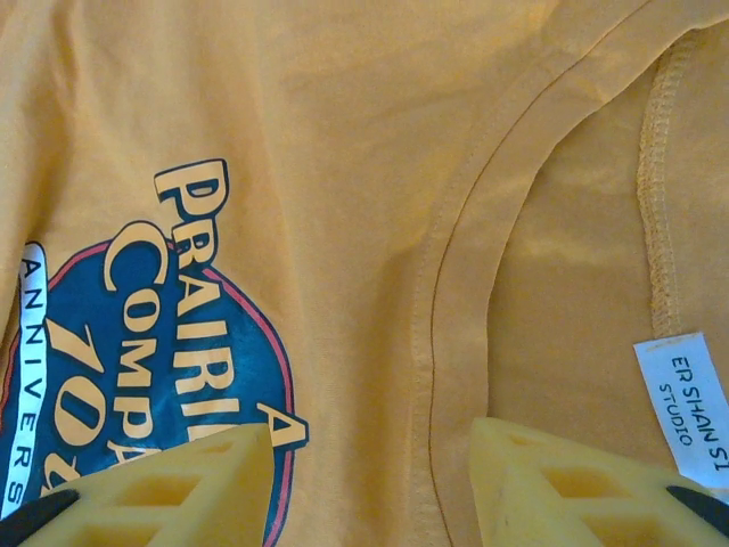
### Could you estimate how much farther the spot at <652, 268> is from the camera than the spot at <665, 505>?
7 cm

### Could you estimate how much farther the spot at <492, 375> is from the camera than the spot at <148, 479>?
7 cm

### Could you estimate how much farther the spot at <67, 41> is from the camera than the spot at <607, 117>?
8 cm

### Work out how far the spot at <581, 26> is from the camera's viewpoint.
14 cm

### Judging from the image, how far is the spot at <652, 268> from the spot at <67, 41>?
27 cm

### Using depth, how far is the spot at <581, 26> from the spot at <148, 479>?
16 cm

